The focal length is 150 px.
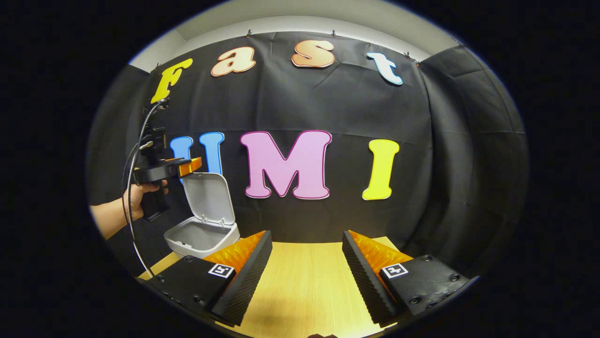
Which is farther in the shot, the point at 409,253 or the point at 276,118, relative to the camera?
the point at 409,253

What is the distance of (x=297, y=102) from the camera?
0.533 m

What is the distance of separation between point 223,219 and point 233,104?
0.509 m

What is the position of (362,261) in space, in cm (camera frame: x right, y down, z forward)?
(4.3, 7.0, 8.2)

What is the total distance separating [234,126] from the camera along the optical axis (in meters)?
0.533

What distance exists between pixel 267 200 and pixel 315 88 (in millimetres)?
571

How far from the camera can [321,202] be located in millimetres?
601

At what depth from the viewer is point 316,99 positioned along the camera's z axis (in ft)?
1.761

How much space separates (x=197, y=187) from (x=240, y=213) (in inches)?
11.28

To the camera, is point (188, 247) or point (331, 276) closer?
point (188, 247)

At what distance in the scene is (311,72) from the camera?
52.3 centimetres

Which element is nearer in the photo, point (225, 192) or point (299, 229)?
point (225, 192)

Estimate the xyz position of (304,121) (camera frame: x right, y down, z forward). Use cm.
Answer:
(1.0, -22.8, 54.4)

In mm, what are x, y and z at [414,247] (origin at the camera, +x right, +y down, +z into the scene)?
(668, 498, 596)

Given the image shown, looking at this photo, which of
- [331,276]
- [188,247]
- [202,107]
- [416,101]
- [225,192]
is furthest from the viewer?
[416,101]

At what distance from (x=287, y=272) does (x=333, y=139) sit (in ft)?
2.062

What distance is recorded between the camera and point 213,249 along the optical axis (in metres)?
0.267

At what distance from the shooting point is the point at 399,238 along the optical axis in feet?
2.204

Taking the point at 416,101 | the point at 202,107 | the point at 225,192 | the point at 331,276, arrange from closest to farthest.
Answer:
1. the point at 225,192
2. the point at 331,276
3. the point at 202,107
4. the point at 416,101

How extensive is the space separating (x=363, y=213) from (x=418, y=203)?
1.199 ft

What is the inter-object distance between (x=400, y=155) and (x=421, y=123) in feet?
0.928

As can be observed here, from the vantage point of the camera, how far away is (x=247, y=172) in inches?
22.25

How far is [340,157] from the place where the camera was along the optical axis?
56.8cm
